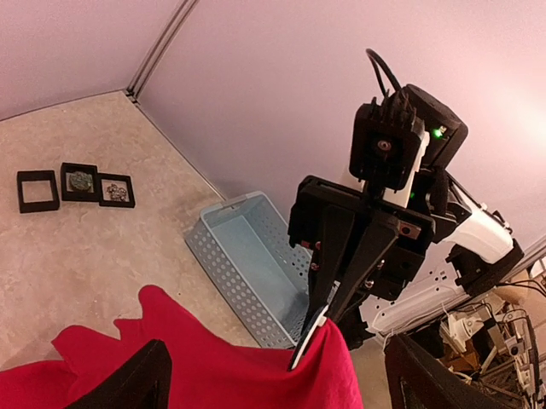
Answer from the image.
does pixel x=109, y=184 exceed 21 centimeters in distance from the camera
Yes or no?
yes
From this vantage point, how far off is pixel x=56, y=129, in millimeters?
It's roughly 474 millimeters from the lens.
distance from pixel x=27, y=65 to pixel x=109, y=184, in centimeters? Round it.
About 29 centimeters, straight-line.
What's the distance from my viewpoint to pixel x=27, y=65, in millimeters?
That's 370 millimeters.
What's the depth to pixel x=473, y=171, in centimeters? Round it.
It's roughly 54 centimeters from the lens.
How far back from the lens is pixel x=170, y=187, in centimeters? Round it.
Its depth is about 61 centimeters.
